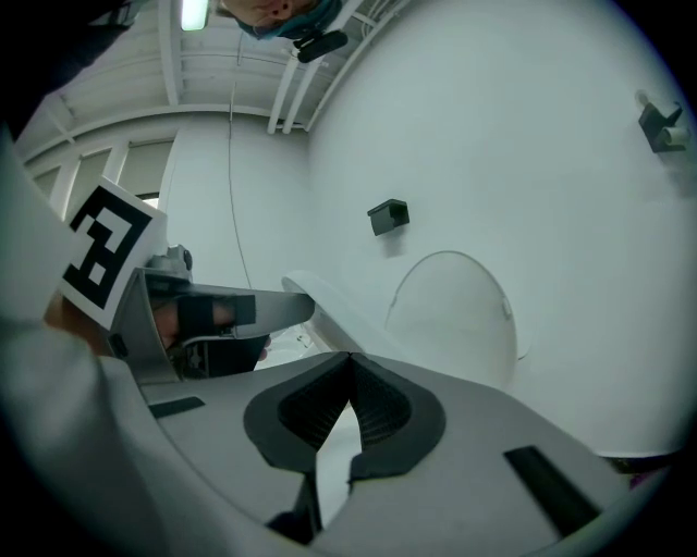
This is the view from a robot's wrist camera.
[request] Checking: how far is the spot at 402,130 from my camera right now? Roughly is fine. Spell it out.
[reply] Two feet
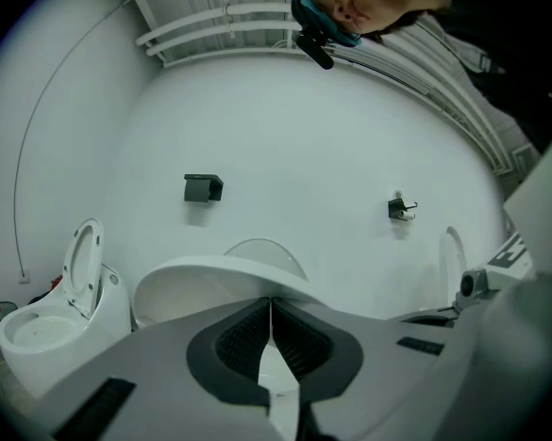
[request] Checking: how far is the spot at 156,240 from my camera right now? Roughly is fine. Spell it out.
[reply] Two feet
